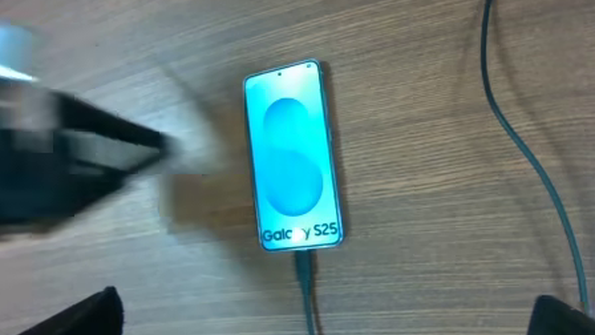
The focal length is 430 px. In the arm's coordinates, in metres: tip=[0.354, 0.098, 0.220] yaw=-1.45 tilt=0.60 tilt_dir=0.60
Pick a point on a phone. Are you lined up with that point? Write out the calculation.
Phone: pixel (290, 130)
Where the gripper would land if lowered straight down: (420, 234)
Error right in the picture: about -0.101 m
Error up in the picture: about 0.079 m
Picture right, in the arm's axes = (cos(yaw), sin(yaw)) = (cos(-1.45), sin(-1.45)) = (0.121, -0.993)
Picture up, in the arm's axes = (-sin(yaw), cos(yaw)) = (0.993, 0.121)
Move = error right * picture right + error up * picture up = -0.101 * (0.121, -0.993) + 0.079 * (0.993, 0.121) = (0.066, 0.110) m
Target = tip + move = (0.354, 0.098) + (0.066, 0.110) = (0.420, 0.208) m
Distance to move = sqrt(0.066^2 + 0.110^2) = 0.128 m
Lined up (within 0.02 m)? 0.128 >= 0.02, so no
